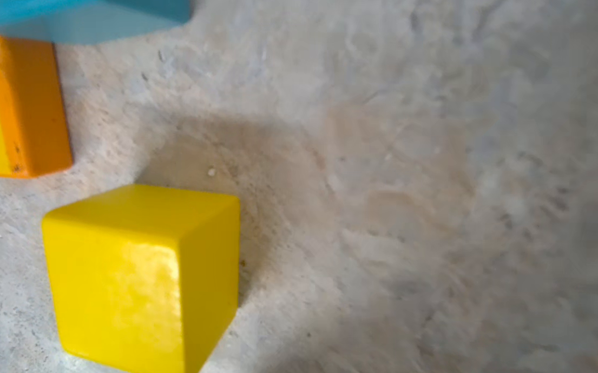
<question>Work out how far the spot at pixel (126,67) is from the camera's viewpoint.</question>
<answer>0.084 m.</answer>
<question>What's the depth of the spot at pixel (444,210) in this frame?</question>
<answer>0.078 m.</answer>
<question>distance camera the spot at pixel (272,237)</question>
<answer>0.086 m.</answer>
